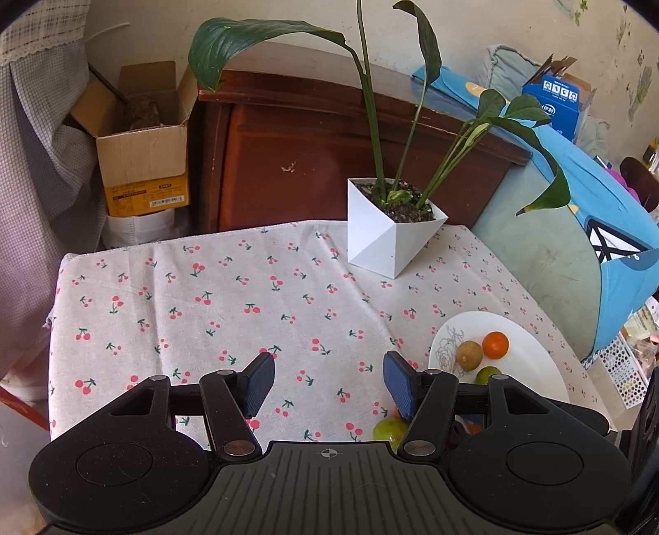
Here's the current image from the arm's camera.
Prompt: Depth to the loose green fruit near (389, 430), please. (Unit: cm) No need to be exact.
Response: 20 centimetres

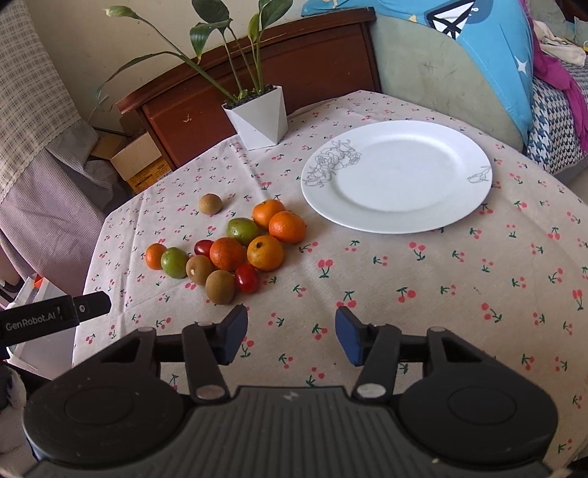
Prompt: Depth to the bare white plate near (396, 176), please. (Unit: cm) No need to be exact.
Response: 26 centimetres

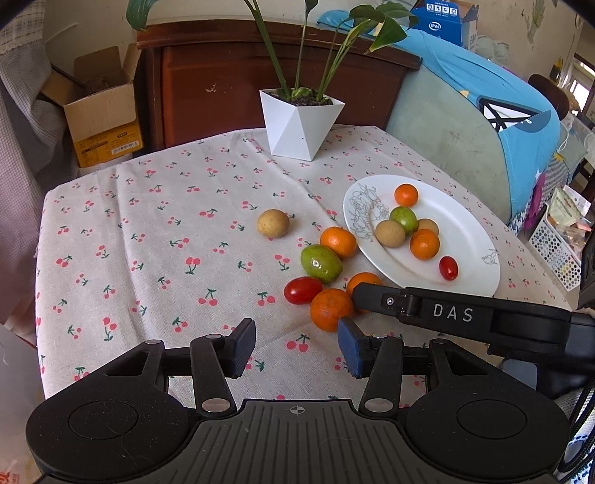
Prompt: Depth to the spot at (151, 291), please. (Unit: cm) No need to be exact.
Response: 19 centimetres

